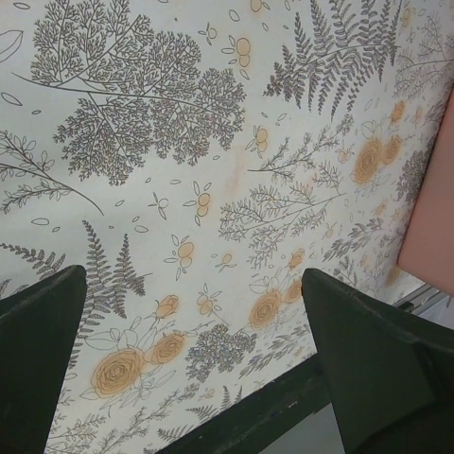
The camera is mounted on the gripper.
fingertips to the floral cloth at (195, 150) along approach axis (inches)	4.0
